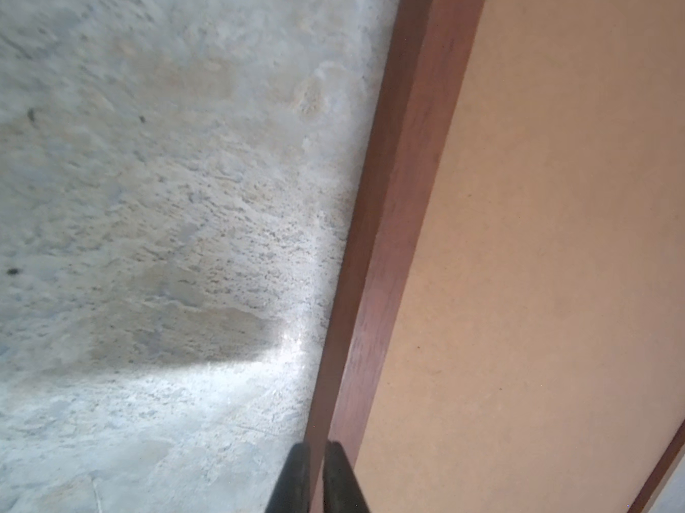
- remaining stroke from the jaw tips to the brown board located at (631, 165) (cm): 7.9
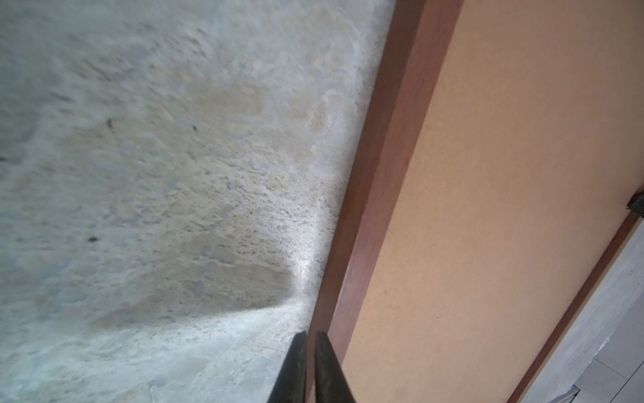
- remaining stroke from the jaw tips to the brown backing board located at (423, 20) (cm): 2.9
